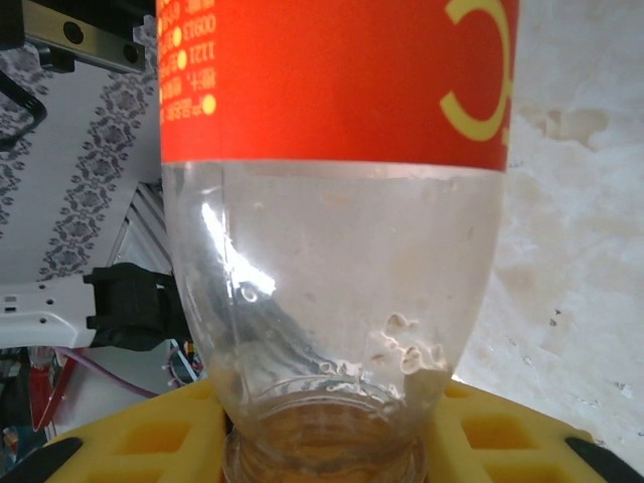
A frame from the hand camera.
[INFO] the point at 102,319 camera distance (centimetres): 39
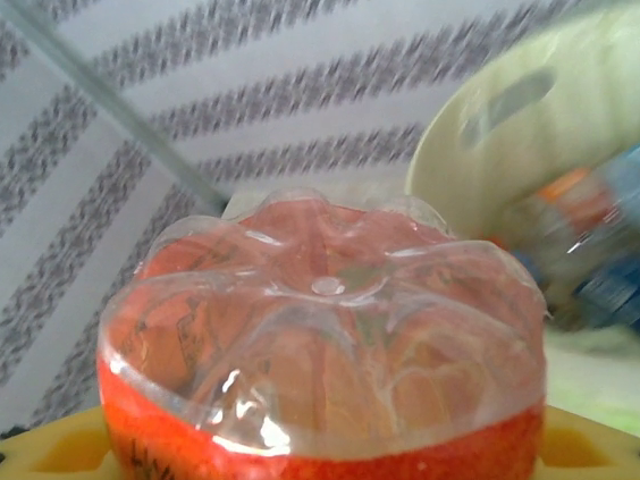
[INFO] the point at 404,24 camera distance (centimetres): 52
